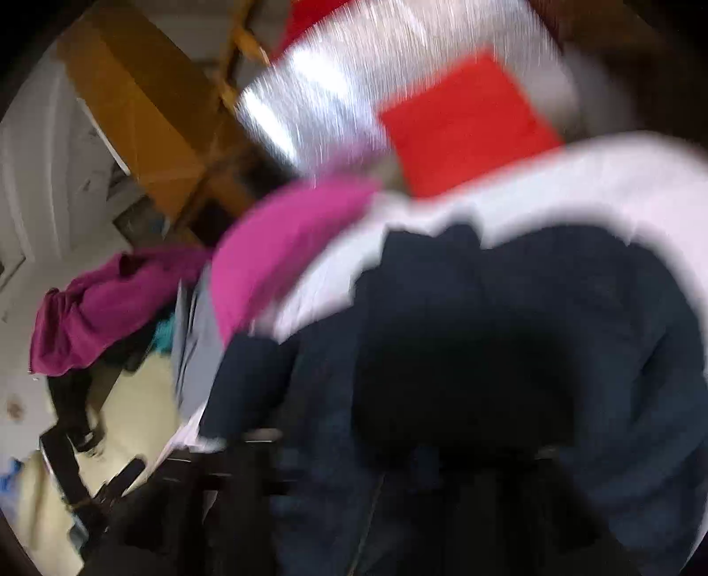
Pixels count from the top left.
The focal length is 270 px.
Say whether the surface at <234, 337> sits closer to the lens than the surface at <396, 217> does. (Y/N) Y
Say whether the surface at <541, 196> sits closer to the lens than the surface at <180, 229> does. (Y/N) Y
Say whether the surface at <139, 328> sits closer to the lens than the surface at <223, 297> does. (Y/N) N
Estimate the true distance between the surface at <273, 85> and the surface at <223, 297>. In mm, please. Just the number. 705
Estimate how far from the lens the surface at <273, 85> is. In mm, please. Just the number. 612
